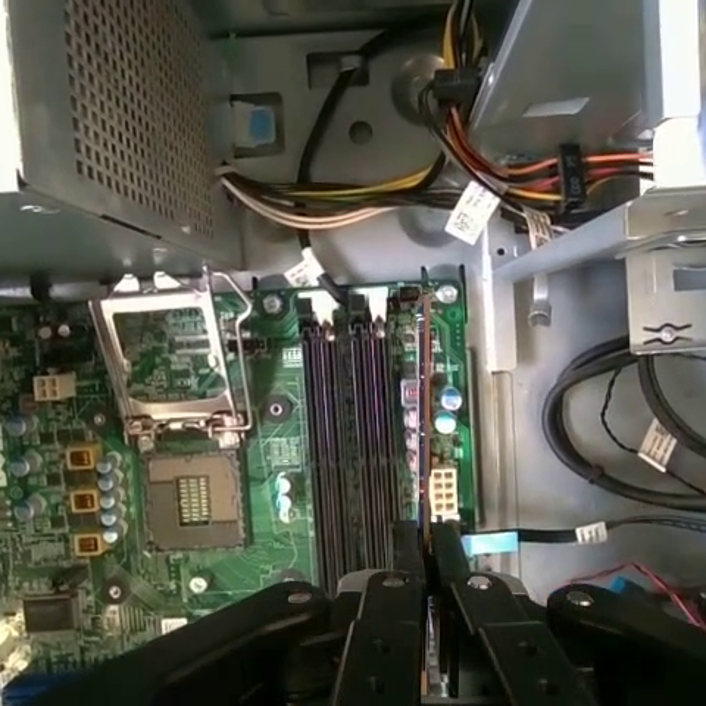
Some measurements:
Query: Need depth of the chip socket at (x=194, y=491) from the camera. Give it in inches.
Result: Approx. 9.6 inches
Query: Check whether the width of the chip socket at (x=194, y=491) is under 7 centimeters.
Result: Yes
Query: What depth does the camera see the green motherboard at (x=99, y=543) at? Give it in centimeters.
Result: Approx. 24.2 centimeters
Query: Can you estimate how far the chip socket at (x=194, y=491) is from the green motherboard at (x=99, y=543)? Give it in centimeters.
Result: Approx. 4.6 centimeters
